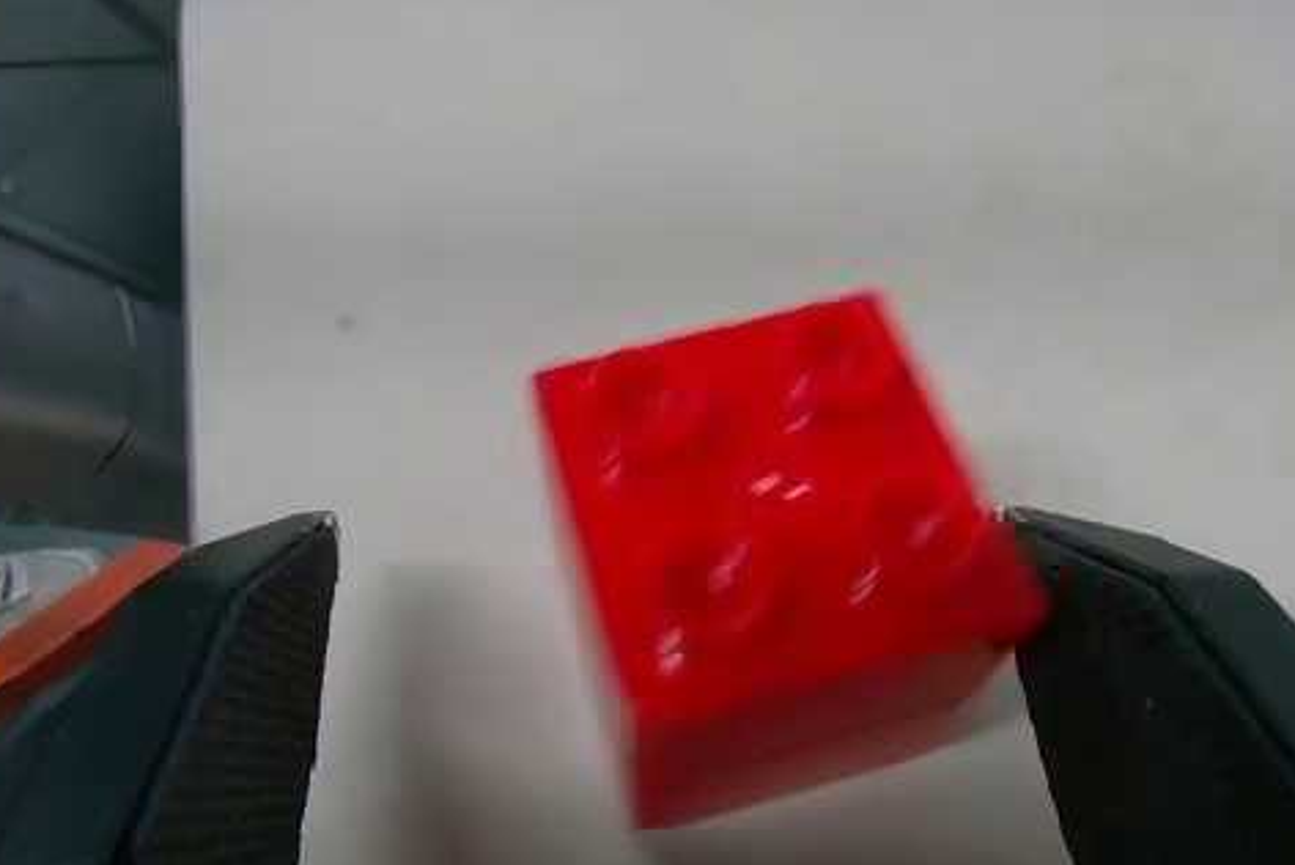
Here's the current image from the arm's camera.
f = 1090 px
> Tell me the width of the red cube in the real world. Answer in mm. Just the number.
30
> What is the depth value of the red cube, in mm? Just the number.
80
